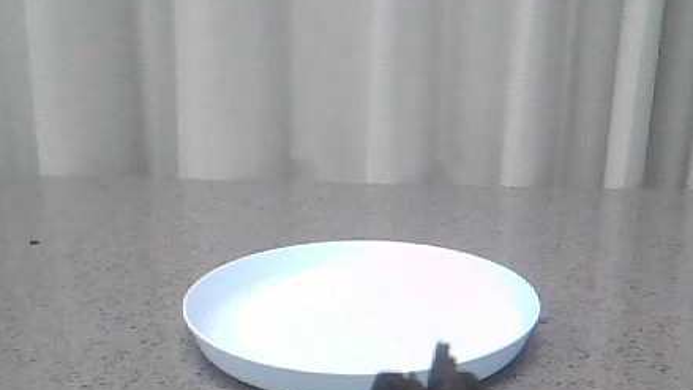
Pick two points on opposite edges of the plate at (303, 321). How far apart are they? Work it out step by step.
Real size ≈ 17.3 cm
Edges: (185, 321), (535, 321)
Size in the image = 535 - 185 = 350 px
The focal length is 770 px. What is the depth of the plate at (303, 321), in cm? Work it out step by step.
Distance from the camera = focal length · real size / size in the image = 770 · 17.3 / 350 = 38.1 cm
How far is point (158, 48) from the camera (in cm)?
71.4
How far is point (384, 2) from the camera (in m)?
0.70
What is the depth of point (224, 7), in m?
0.69
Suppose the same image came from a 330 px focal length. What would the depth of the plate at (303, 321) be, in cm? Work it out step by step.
Distance from the camera = focal length · real size / size in the image = 330 · 17.3 / 350 = 16.3 cm
